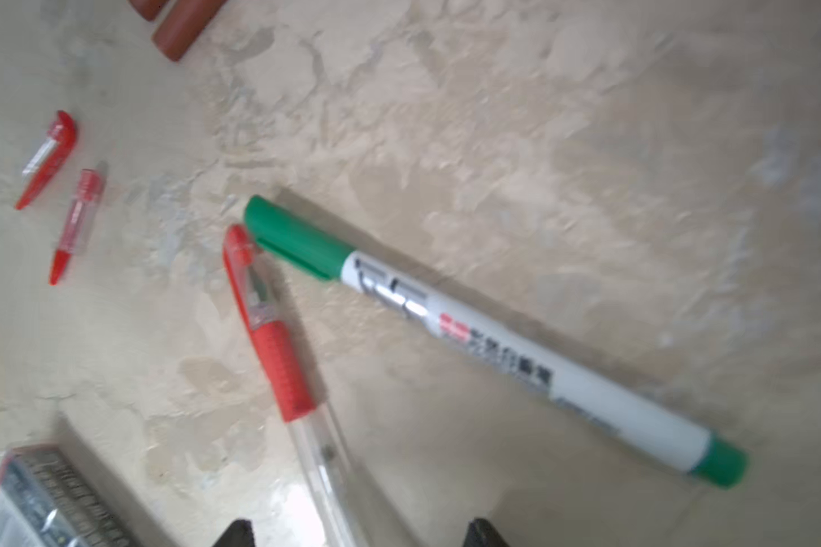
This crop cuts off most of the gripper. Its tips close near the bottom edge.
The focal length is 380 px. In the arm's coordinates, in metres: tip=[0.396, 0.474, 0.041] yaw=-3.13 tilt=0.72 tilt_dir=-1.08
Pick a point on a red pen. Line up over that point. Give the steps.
Red pen: pixel (88, 190)
Going straight down, the gripper lands at: (379, 522)
Offset right in the image ≈ -0.131 m
Offset up in the image ≈ 0.119 m
Image right, in the arm's axes = (cos(yaw), sin(yaw)) = (cos(-3.13), sin(-3.13)) = (-1.000, -0.012)
Image up, in the arm's axes = (-sin(yaw), cos(yaw)) = (0.012, -1.000)
Move = offset right · image right + offset up · image up = -0.131 · (-1.000, -0.012) + 0.119 · (0.012, -1.000) = (0.132, -0.117) m
Target = tip + move = (0.396, 0.474) + (0.132, -0.117) = (0.528, 0.357) m
Length of the move = √(0.132² + (-0.117)²) = 0.176 m
Lined up before the move (within 0.02 m)? 0.176 ≥ 0.02, so no
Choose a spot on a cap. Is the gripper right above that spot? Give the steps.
Cap: pixel (307, 247)
Going straight down, the gripper lands at: (379, 522)
Offset right in the image ≈ -0.018 m
Offset up in the image ≈ 0.076 m
Image right, in the arm's axes = (cos(yaw), sin(yaw)) = (cos(-3.13), sin(-3.13)) = (-1.000, -0.012)
Image up, in the arm's axes = (-sin(yaw), cos(yaw)) = (0.012, -1.000)
Move = offset right · image right + offset up · image up = -0.018 · (-1.000, -0.012) + 0.076 · (0.012, -1.000) = (0.019, -0.076) m
Target = tip + move = (0.396, 0.474) + (0.019, -0.076) = (0.415, 0.398) m
Length of the move = √(0.019² + (-0.076)²) = 0.078 m
Lined up (within 0.02 m)? 0.078 ≥ 0.02, so no
